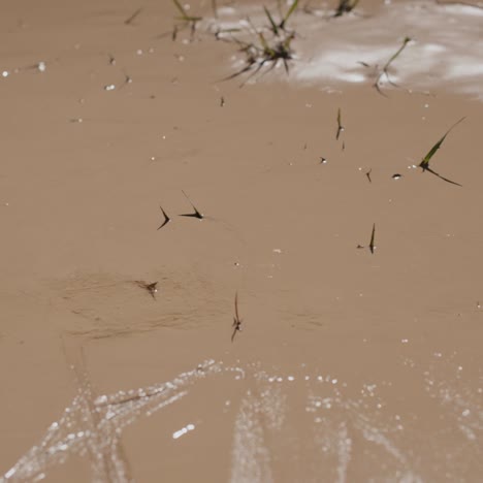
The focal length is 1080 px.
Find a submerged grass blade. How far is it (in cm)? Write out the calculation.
Pixel: (388, 65)
Opposite edges: (377, 90), (407, 37)
Apparent size = sqrt((407 - 377)**2 + (90 - 37)**2) = 61 px
True size ~ 10.0 cm
Depth = focal length * true size / apparent size = 1080 * 10.0 / 61 = 177.0 cm
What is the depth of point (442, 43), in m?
1.844
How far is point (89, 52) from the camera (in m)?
1.887
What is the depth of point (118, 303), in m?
1.426
